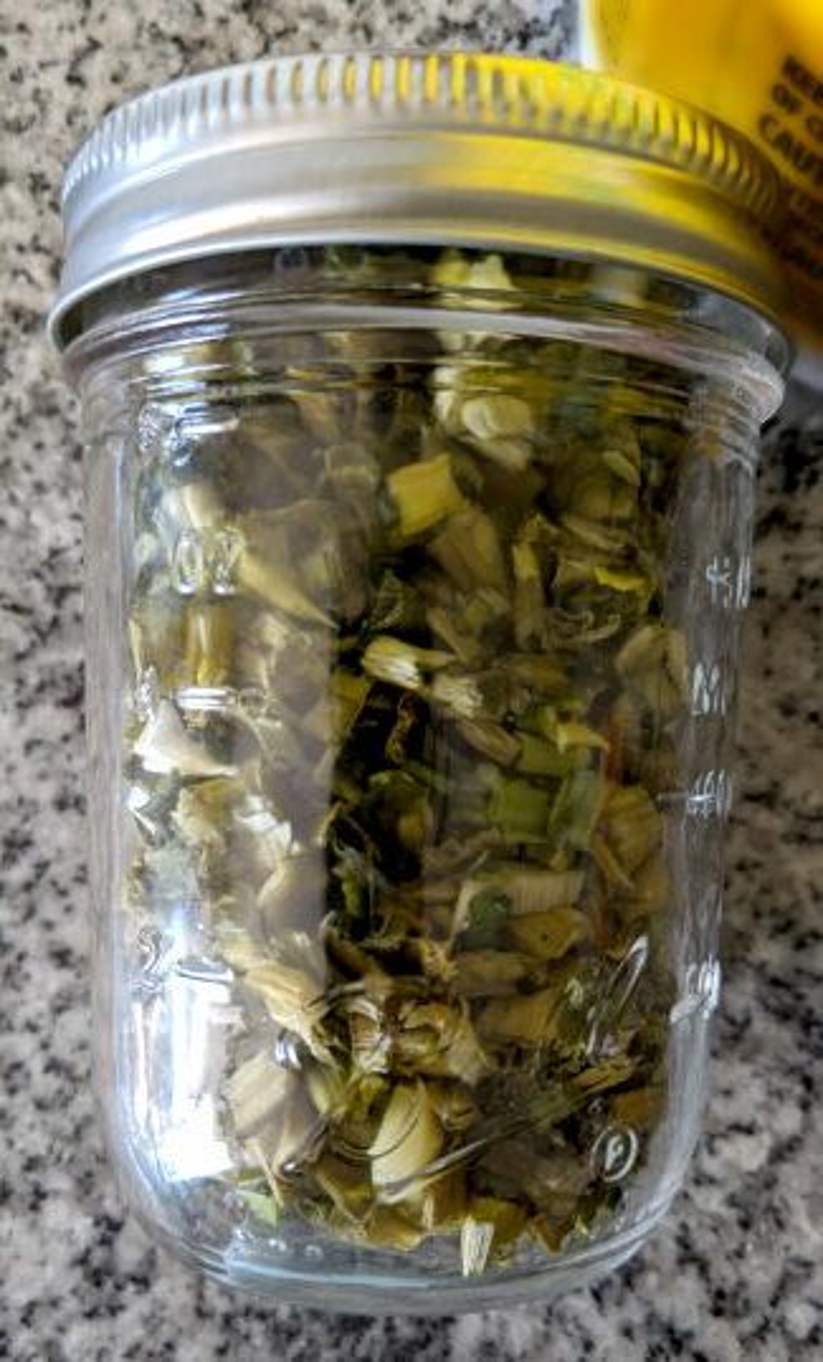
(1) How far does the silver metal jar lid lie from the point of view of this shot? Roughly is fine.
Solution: The camera is 219 millimetres from the silver metal jar lid.
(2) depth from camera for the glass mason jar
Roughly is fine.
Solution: I'd estimate 227 millimetres.
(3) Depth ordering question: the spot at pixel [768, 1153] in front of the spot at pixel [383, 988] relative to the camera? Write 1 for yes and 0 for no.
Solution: 0
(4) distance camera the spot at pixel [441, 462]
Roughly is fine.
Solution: Looks like 227 millimetres.
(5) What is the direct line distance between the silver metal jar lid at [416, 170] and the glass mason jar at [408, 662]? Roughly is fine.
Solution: About 45 millimetres, straight-line.
